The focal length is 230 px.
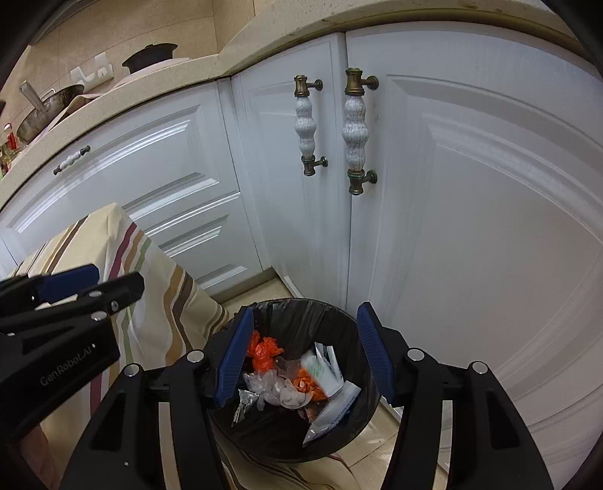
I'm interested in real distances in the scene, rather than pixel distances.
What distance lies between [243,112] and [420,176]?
1.438 feet

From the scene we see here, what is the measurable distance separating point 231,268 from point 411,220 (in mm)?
642

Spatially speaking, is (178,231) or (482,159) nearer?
(482,159)

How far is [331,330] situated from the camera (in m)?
0.371

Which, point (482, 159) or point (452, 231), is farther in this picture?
point (452, 231)

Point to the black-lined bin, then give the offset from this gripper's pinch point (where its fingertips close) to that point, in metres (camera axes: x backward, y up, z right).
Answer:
[294, 444], offset (-0.122, -0.240, -0.016)

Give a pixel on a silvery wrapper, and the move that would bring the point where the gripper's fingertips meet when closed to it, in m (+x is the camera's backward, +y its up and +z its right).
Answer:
(243,405), offset (-0.162, -0.197, -0.095)

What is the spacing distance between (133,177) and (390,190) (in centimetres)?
54.5

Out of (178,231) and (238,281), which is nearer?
(178,231)

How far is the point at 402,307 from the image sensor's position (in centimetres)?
25.4

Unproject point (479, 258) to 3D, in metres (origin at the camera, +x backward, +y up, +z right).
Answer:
(-0.140, -0.004, 0.134)

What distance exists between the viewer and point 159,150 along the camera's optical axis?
423mm

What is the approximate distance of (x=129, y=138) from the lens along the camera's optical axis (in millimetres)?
360

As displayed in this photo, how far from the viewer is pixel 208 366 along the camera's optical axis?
73mm

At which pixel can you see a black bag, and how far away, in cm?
[301, 320], 38.6 cm

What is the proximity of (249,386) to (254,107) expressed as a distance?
505mm

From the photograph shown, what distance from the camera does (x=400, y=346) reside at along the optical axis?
81 millimetres

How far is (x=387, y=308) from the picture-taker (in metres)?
0.286

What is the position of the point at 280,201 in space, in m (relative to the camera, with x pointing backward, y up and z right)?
(-0.469, 0.107, -0.050)

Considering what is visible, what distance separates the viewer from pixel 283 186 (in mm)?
416
